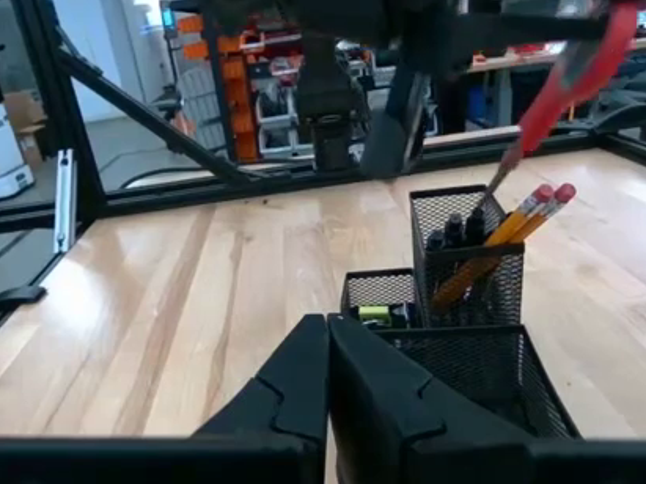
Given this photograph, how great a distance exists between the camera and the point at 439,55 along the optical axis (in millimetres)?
236

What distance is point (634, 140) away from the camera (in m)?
0.686

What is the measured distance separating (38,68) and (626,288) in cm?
67.4

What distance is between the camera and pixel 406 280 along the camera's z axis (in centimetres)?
39.3

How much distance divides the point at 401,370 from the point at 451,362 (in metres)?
0.239

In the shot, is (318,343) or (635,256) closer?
(318,343)

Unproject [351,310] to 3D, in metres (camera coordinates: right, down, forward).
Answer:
(0.020, 0.051, 0.386)

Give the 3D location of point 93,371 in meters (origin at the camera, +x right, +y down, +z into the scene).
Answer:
(-0.177, 0.100, 0.376)

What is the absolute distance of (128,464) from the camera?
3.3 cm

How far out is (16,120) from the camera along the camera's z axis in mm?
3534

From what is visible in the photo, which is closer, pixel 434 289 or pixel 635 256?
pixel 434 289

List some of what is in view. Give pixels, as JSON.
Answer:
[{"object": "tall mesh cup", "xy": [466, 253]}]

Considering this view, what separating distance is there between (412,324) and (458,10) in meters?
0.203

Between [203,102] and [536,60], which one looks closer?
[536,60]

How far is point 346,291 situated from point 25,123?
3.972 m

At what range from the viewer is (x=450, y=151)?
72.9 cm

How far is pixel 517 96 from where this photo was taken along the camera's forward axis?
2461 millimetres

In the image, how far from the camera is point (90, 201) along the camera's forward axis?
0.682 meters
